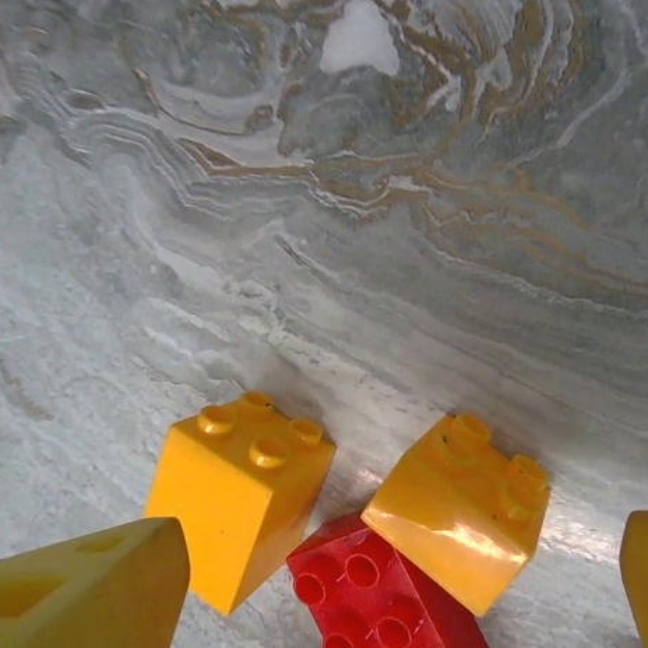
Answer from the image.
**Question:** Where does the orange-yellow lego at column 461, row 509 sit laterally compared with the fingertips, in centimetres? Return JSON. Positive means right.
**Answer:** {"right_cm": 1.1}

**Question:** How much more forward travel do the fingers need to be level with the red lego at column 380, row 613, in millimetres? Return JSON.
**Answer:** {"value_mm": 20}

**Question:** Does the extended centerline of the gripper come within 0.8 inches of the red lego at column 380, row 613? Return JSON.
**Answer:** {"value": false}

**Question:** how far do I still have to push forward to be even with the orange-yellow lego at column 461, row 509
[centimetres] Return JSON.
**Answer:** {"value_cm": 1.2}

